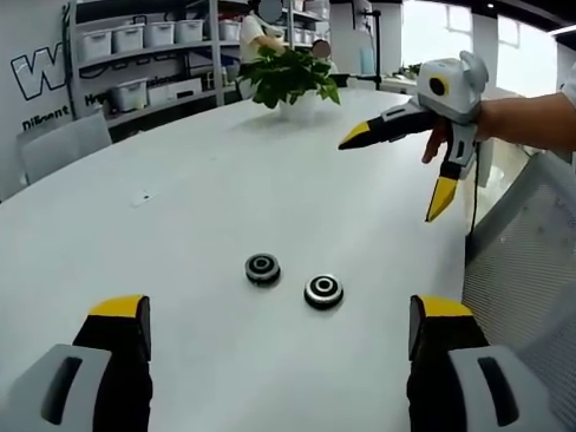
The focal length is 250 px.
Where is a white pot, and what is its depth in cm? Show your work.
Position in the image: (299, 112)
Edges: (282, 116), (318, 102)
Apparent size = sqrt((318 - 282)**2 + (116 - 102)**2) = 39 px
Physical size ~ 15.3 cm
Depth = focal length * physical size / apparent size = 250 * 15.3 / 39 = 98.1 cm
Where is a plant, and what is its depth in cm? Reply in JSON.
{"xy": [283, 77], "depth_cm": 82.4}
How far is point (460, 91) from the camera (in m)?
0.208
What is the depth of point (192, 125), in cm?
99.0
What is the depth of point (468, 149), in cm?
22.9
